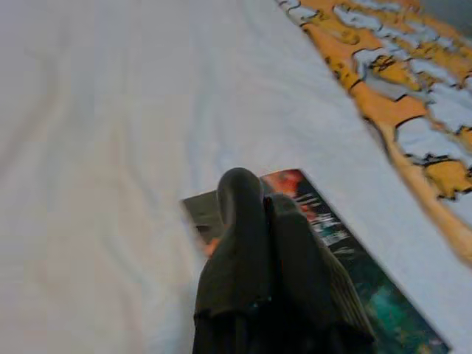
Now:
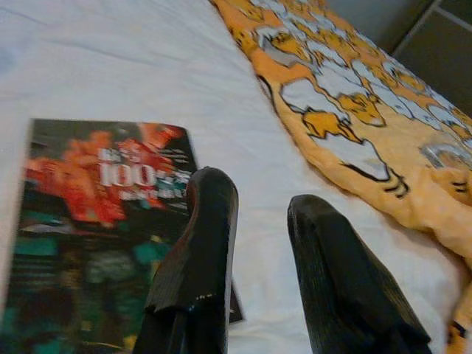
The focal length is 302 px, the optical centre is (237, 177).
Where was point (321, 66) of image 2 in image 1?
[431, 92]
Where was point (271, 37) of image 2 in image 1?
[371, 64]
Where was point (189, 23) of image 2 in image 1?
[284, 61]
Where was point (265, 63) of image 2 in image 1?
[370, 99]
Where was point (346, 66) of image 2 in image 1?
[460, 86]
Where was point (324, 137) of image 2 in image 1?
[454, 197]
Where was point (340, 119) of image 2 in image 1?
[466, 166]
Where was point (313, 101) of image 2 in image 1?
[432, 144]
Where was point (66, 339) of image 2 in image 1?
out of view
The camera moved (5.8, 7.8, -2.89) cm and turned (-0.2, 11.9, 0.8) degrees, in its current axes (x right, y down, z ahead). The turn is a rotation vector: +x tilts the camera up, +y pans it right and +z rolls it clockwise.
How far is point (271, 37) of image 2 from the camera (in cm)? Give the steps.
Match in image 1: (371, 64)
Lens distortion: small
With the camera's turn undone = (371, 64) rotated by (0.2, -11.9, -0.8) degrees = (300, 69)
Disparity in y = 69 - 37 = 32 px
Pixels from centre = 69 - 177 = -108 px
Depth = (focal length × move down - pixels from centre × move ahead) / disparity = (302 × 7.8 - (-108) × (-2.89)) / 32 = (2355.6 - 312.12) / 32 = 2043.48 / 32 = 63.9 cm
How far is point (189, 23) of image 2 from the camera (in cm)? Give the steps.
Match in image 1: (284, 61)
Lens distortion: small
With the camera's turn undone = (284, 61) rotated by (0.2, -11.9, -0.8) degrees = (219, 61)
Disparity in y = 61 - 23 = 38 px
Pixels from centre = 61 - 177 = -116 px
Depth = (focal length × move down - pixels from centre × move ahead) / disparity = (302 × 7.8 - (-116) × (-2.89)) / 38 = (2355.6 - 335.24) / 38 = 2020.36 / 38 = 53.2 cm
